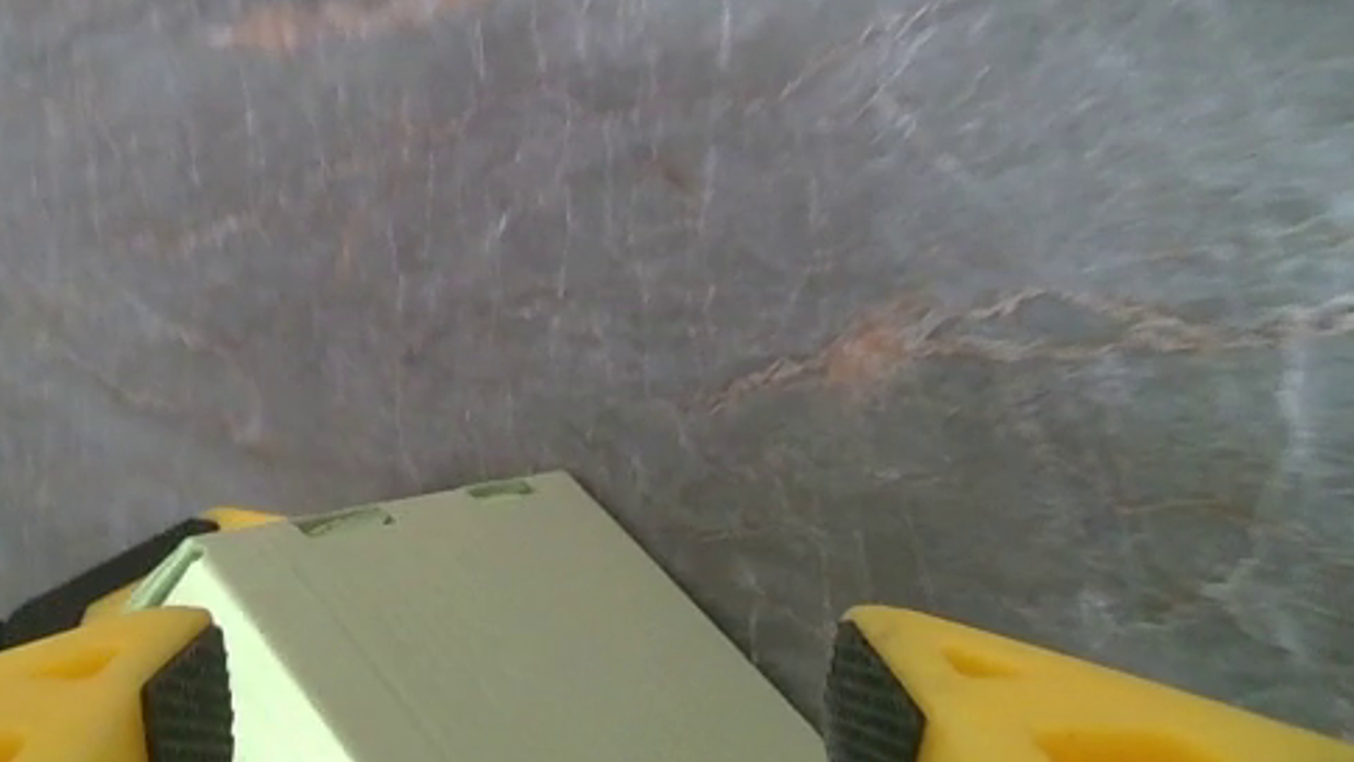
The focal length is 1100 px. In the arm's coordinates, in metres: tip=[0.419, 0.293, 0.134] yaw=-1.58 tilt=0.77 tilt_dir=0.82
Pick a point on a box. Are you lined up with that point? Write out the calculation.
Box: at (456, 701)
Going straight down, the gripper lands at: (909, 468)
Error right in the image ≈ -0.038 m
Error up in the image ≈ -0.024 m
Image right, in the arm's axes = (cos(yaw), sin(yaw)) = (cos(-1.58), sin(-1.58)) = (-0.009, -1.000)
Image up, in the arm's axes = (-sin(yaw), cos(yaw)) = (1.000, -0.009)
Move = error right × image right + error up × image up = -0.038 × (-0.009, -1.000) + (-0.024) × (1.000, -0.009) = (-0.024, 0.038) m
New position = tip + move = (0.419, 0.293) + (-0.024, 0.038) = (0.395, 0.331) m
Length of the move = √((-0.024)² + 0.038²) = 0.045 m
Lined up (within 0.02 m)? 0.045 ≥ 0.02, so no
